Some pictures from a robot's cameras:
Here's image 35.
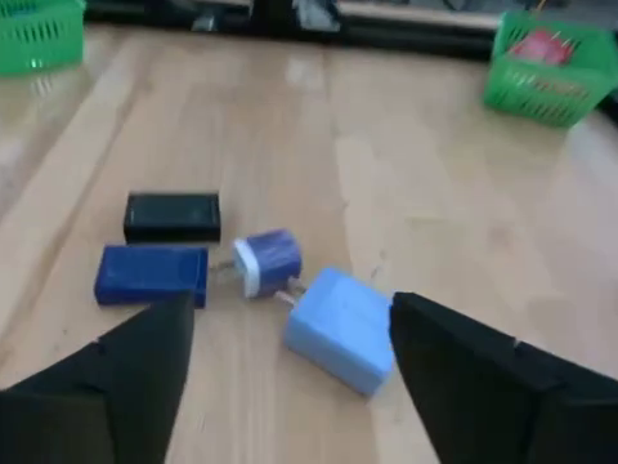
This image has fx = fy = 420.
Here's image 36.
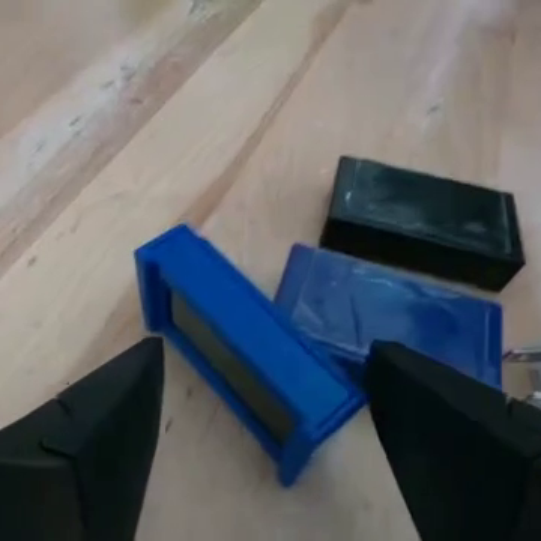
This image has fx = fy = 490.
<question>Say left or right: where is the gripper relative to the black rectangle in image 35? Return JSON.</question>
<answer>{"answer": "right"}</answer>
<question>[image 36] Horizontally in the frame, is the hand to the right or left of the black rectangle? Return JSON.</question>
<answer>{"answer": "left"}</answer>
